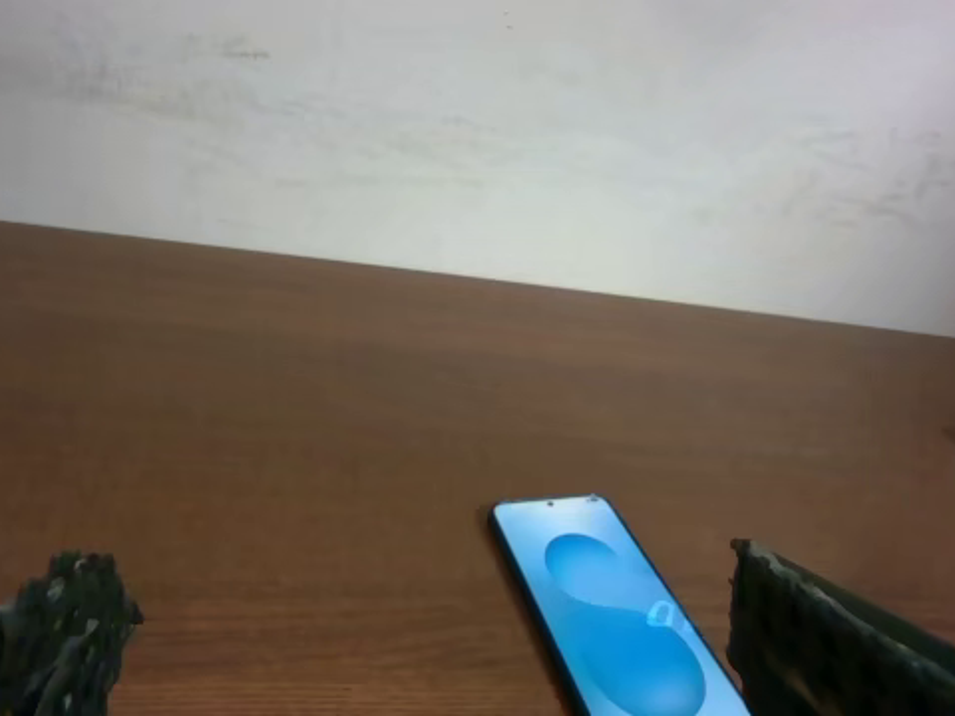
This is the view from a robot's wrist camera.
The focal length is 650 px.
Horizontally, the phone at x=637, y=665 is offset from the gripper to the right.
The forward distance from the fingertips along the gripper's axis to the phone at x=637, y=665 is 13 cm.
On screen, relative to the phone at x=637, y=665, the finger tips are higher.
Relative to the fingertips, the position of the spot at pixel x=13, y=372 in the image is higher.
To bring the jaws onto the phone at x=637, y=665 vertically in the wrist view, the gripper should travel 17 cm down.
